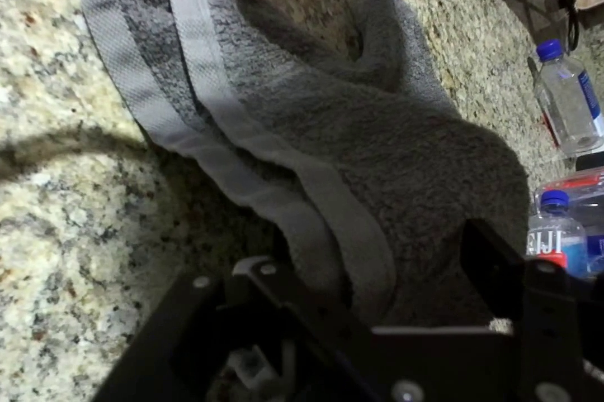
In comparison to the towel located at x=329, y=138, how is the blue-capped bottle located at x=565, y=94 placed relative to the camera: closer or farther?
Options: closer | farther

farther

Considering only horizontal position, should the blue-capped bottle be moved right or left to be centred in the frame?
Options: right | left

left

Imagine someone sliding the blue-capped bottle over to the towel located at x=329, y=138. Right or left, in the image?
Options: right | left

left

